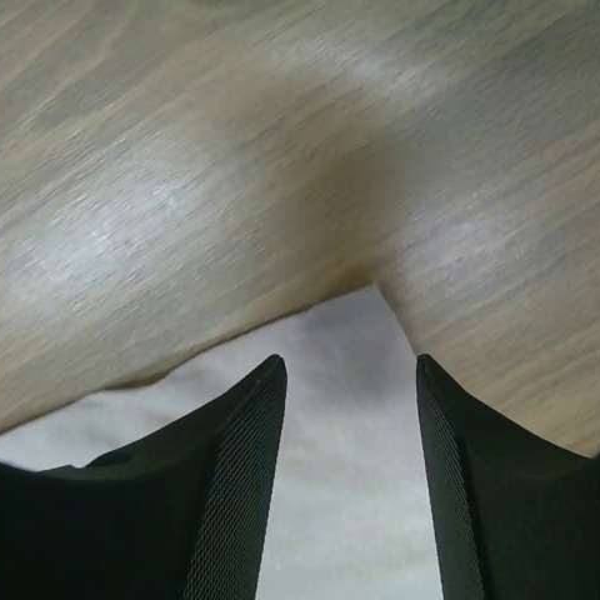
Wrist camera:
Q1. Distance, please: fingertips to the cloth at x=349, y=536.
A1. 9.5 centimeters

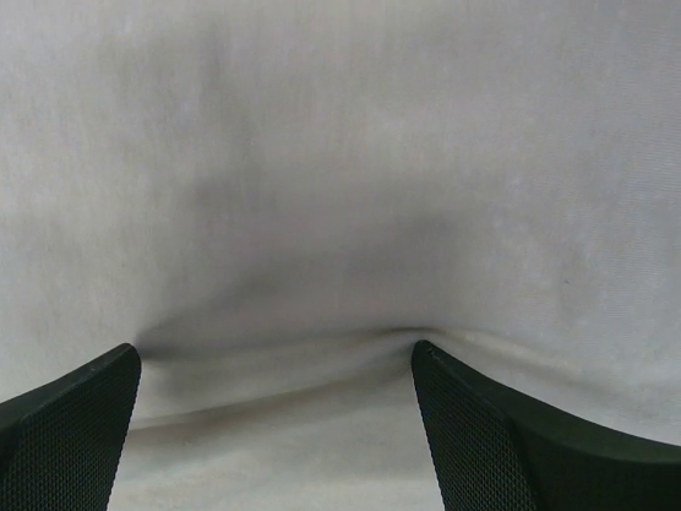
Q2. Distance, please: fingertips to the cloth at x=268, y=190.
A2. 5.0 centimeters

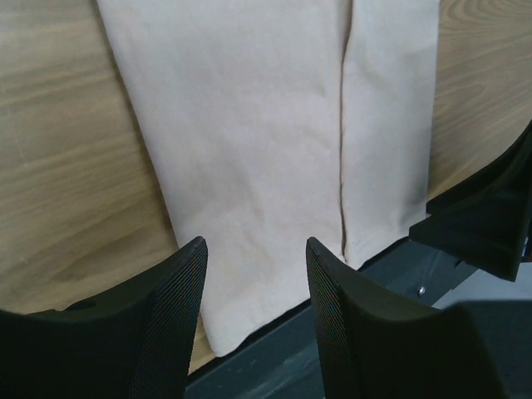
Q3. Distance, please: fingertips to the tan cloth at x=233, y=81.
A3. 9.1 centimeters

